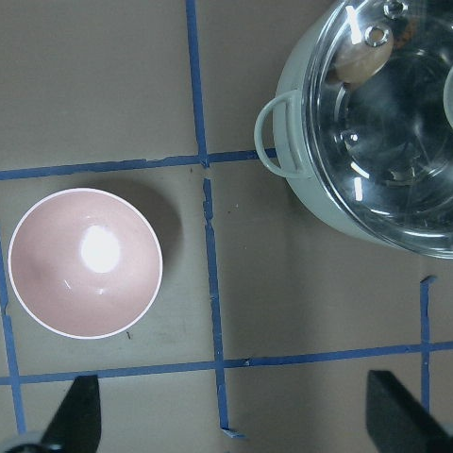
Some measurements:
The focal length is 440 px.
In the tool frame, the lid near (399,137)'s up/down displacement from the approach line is 4.5 inches up.
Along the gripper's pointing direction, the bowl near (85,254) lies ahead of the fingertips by 12.6 inches.
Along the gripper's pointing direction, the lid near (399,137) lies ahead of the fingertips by 11.3 inches.
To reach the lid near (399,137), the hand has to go right.
